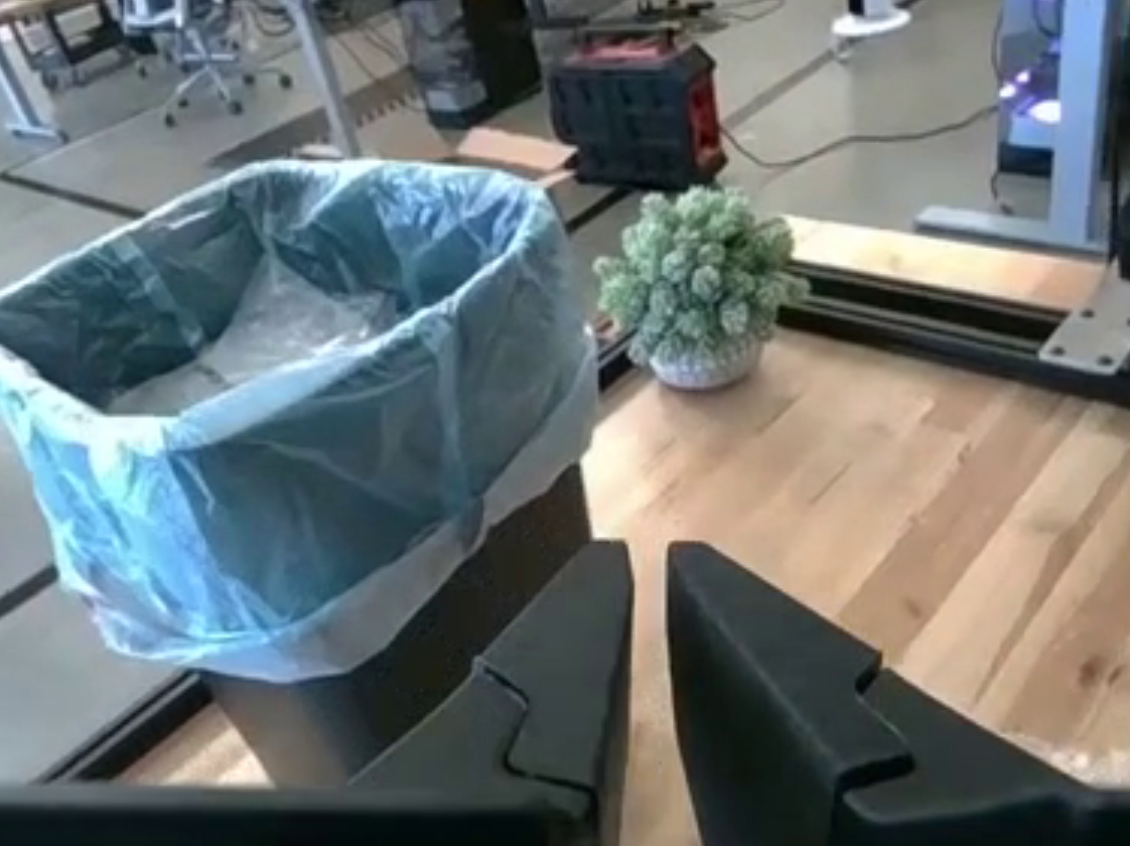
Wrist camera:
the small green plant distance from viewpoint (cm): 67
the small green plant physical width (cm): 14
